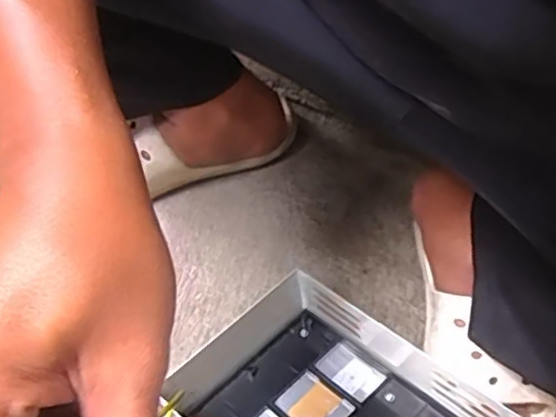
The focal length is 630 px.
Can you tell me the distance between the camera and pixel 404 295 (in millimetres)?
613

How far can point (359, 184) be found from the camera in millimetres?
667

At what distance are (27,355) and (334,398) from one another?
0.363 meters

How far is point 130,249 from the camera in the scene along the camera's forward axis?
198mm

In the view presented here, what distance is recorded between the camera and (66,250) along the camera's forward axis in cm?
18.5

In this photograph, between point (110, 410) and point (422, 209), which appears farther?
point (422, 209)

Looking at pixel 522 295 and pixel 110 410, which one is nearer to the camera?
pixel 110 410

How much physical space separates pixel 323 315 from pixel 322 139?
0.739ft

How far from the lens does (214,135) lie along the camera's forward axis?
566mm

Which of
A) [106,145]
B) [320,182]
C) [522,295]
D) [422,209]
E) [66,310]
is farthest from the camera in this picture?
[320,182]

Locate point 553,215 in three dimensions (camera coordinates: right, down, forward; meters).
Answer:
(0.143, 0.004, 0.355)

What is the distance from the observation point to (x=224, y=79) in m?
0.547

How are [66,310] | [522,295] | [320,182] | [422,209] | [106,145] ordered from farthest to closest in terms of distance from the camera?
[320,182]
[422,209]
[522,295]
[106,145]
[66,310]

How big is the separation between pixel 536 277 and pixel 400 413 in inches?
5.80

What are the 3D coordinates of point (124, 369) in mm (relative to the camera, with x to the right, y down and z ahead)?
(-48, 50, 192)

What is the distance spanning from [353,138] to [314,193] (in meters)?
0.086

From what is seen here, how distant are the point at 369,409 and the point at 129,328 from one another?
337 mm

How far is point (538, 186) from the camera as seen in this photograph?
354 millimetres

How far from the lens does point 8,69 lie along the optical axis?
221 millimetres

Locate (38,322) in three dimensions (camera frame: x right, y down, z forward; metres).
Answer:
(-0.070, 0.033, 0.176)

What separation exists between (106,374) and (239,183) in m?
0.457

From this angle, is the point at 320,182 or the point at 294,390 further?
the point at 320,182

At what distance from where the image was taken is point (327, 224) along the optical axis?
0.637 metres
